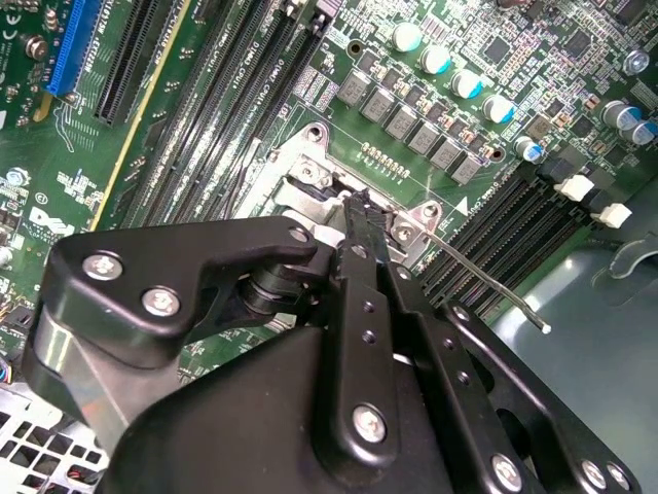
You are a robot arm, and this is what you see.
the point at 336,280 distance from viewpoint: 4.2in
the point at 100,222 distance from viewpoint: 5.6in
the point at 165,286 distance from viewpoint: 2.9in
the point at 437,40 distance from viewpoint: 5.4in
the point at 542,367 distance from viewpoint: 6.5in
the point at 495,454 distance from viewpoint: 2.7in
